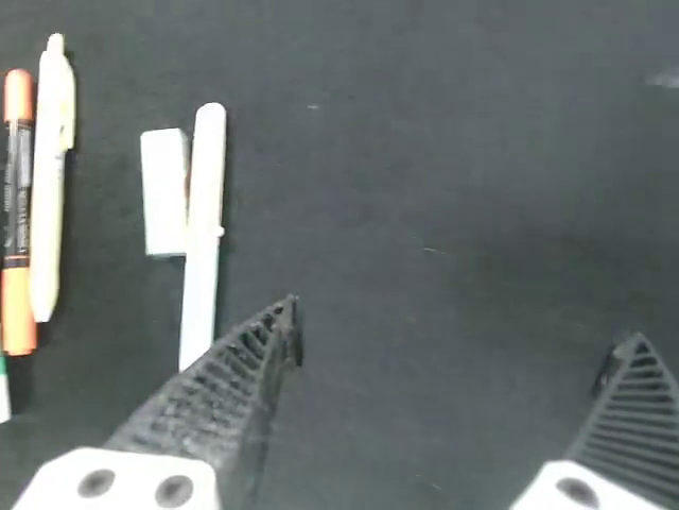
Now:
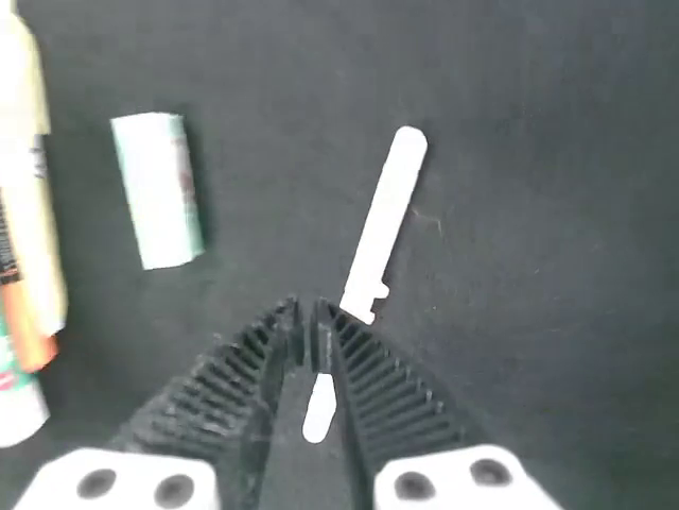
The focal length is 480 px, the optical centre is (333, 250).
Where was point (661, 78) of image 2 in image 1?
[550, 123]
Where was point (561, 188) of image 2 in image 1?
[487, 204]
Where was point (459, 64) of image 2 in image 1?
[400, 112]
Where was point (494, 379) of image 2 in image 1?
[449, 384]
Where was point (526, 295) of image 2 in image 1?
[469, 297]
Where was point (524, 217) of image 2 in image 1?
[460, 227]
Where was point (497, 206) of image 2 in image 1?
[437, 218]
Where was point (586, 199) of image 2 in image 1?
[507, 212]
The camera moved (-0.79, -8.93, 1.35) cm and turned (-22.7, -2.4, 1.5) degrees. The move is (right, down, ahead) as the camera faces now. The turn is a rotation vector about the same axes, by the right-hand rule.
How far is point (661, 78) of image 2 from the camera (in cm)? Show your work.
Match in image 1: (550, 123)
Lens distortion: small
Corrected for the turn = (550, 123) rotated by (22.7, 2.4, -1.5) degrees = (620, -133)
Disparity in y = -133 - 78 = -211 px
Pixels from centre = -133 - 250 = -383 px
Depth = (focal length * move down - pixels from centre * move ahead) / disparity = (480 * (-8.93) - (-383) * 1.35) / (-211) = (-4286.4 - (-517.05)) / (-211) = -3769.35 / (-211) = 17.9 cm
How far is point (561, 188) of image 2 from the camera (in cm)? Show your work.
Match in image 1: (487, 204)
Lens distortion: small
Corrected for the turn = (487, 204) rotated by (22.7, 2.4, -1.5) degrees = (528, -15)
Disparity in y = -15 - 188 = -203 px
Pixels from centre = -15 - 250 = -265 px
Depth = (focal length * move down - pixels from centre * move ahead) / disparity = (480 * (-8.93) - (-265) * 1.35) / (-203) = (-4286.4 - (-357.75)) / (-203) = -3928.65 / (-203) = 19.4 cm
